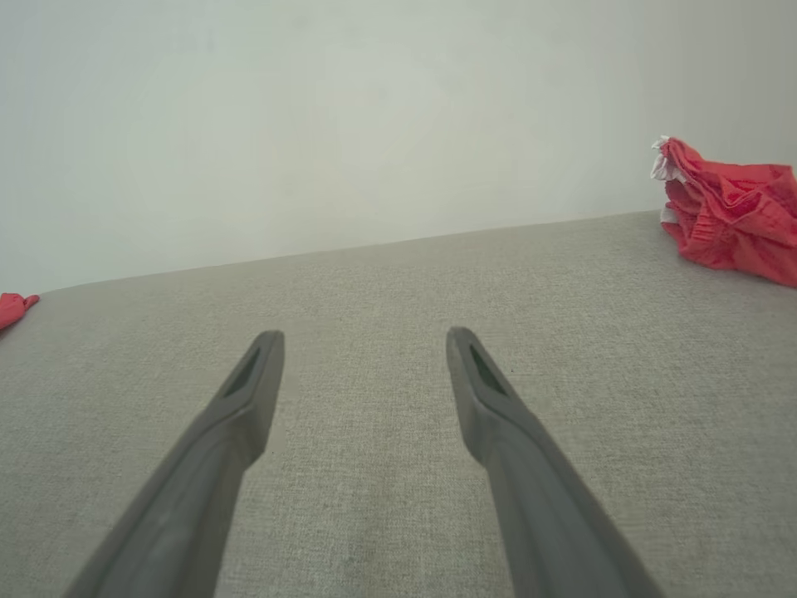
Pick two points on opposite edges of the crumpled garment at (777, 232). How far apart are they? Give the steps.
Real size ~ 6.5 cm
Opposite edges: (766, 279), (792, 173)
Apparent size = sqrt((792 - 766)**2 + (279 - 173)**2) = 109 px
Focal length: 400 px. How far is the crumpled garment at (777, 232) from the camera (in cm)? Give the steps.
Depth = focal length * real size / apparent size = 400 * 6.5 / 109 = 23.9 cm
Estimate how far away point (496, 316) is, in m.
0.281
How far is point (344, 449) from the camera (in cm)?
21.3
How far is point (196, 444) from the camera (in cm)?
7.3
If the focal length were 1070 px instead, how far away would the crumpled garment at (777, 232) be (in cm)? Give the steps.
Depth = focal length * real size / apparent size = 1070 * 6.5 / 109 = 63.8 cm
